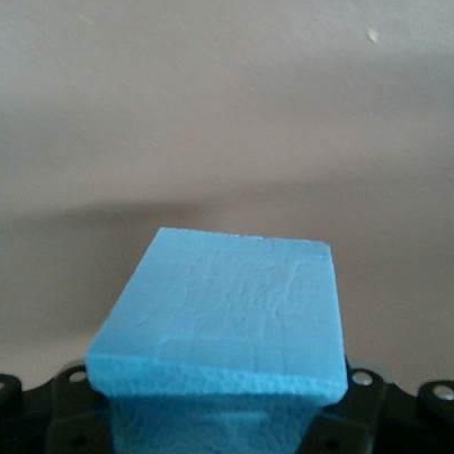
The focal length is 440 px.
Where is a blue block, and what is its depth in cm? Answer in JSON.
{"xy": [215, 355], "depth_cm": 10.6}
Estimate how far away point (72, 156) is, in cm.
22.6
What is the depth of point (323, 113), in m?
0.245
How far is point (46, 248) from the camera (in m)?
0.236
